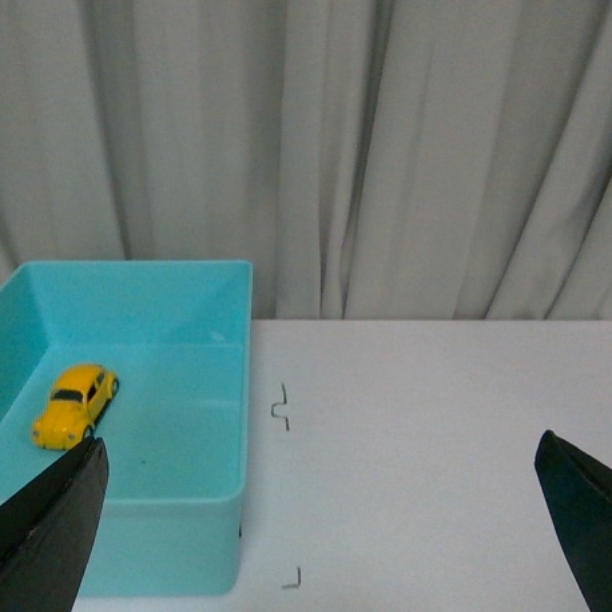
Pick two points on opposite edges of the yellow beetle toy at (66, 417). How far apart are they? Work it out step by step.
Physical size: about 8.7 cm
Endpoints: (47, 449), (99, 365)
Apparent size = sqrt((99 - 47)^2 + (449 - 365)^2) = 99 px
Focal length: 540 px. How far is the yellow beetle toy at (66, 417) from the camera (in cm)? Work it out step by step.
Depth = focal length * physical size / apparent size = 540 * 8.7 / 99 = 47.5 cm
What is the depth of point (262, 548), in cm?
37.9
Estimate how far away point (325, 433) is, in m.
0.480
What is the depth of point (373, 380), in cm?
56.1
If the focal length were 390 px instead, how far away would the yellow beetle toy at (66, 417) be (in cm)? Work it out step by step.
Depth = focal length * physical size / apparent size = 390 * 8.7 / 99 = 34.3 cm
